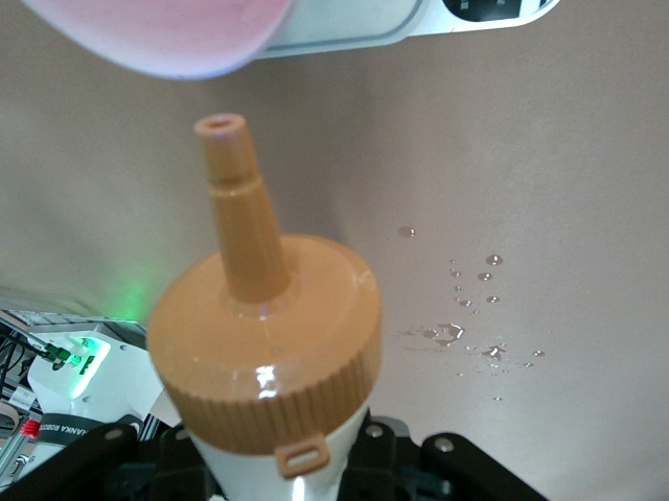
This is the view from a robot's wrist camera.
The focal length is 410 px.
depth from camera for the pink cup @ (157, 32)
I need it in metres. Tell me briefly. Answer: The pink cup @ (157, 32) is at a depth of 0.105 metres.
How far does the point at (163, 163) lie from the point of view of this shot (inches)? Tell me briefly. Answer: The distance from the camera to the point at (163, 163) is 11.8 inches.
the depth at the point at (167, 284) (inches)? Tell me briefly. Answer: From the viewpoint of this photo, the point at (167, 284) is 17.4 inches away.
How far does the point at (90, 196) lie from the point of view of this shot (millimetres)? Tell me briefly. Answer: The camera sees the point at (90, 196) at a depth of 343 millimetres.
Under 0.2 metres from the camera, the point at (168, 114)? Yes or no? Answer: no
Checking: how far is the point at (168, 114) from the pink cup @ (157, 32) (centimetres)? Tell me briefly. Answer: Taking depth into account, the point at (168, 114) and the pink cup @ (157, 32) are 17.3 centimetres apart.
